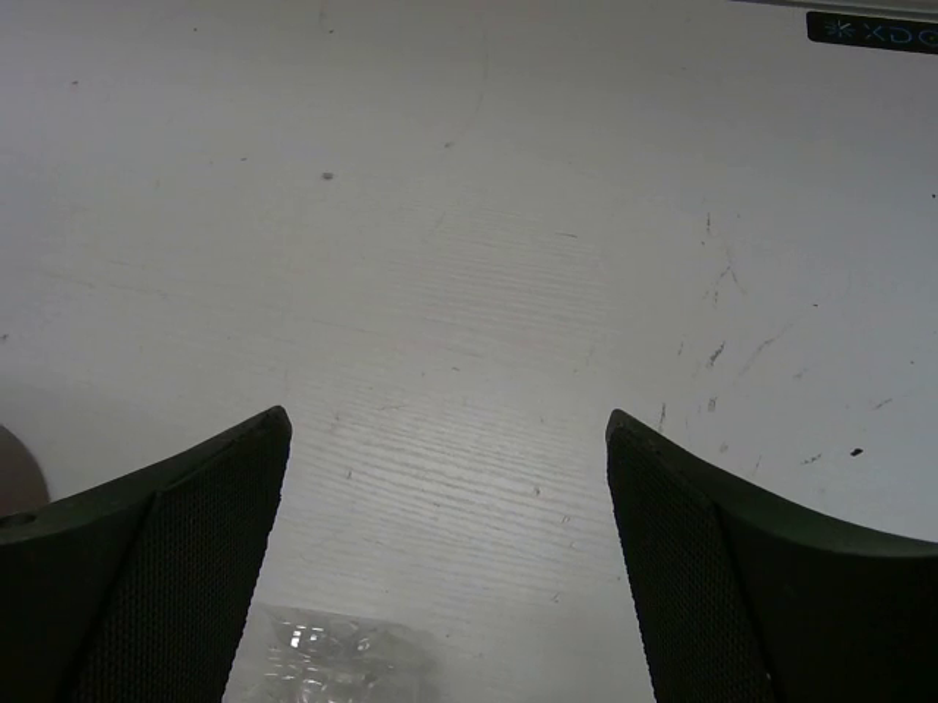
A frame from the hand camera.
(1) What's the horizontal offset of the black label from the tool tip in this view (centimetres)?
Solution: right: 27.6
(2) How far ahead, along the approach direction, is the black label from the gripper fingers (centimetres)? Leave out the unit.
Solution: 33.3
